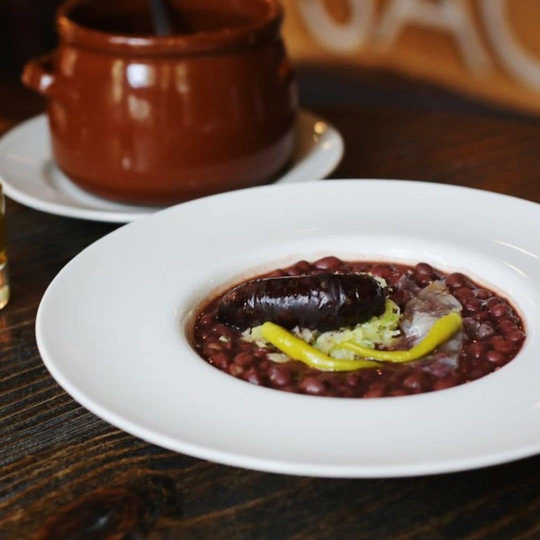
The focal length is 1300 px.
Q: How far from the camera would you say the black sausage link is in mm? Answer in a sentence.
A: I'd estimate 632 millimetres.
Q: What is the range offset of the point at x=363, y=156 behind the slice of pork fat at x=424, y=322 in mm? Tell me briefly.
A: Close to 310 millimetres.
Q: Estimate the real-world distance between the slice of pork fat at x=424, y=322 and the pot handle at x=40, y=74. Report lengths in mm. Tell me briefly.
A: Best guess: 343 millimetres.
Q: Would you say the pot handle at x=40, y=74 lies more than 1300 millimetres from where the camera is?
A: No.
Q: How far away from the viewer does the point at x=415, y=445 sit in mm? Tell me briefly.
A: Around 540 millimetres.
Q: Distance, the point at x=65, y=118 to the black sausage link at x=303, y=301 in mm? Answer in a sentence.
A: It comes to 272 millimetres.
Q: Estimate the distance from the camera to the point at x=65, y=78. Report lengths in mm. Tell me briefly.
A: Depth: 827 millimetres.
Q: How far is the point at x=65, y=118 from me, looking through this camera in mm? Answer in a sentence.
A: Its depth is about 832 millimetres.
